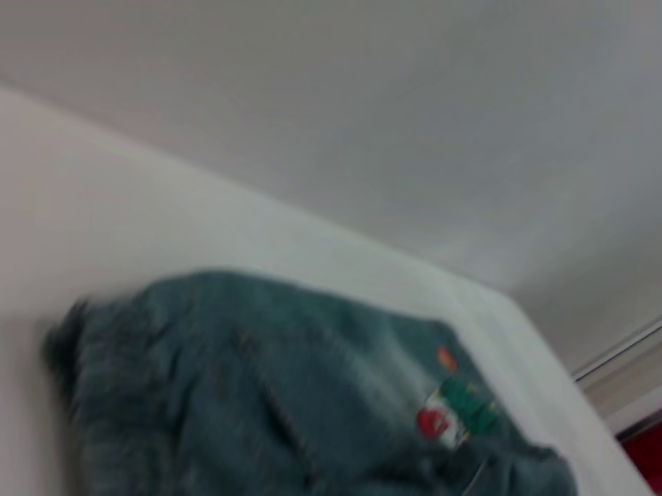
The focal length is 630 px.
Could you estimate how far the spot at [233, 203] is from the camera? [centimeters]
53.8 cm

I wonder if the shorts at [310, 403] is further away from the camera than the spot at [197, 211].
no

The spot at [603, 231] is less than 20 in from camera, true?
no

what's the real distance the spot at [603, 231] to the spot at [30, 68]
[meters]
0.807 m

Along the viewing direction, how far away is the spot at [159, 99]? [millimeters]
456 mm

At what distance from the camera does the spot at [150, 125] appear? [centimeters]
47.2 cm

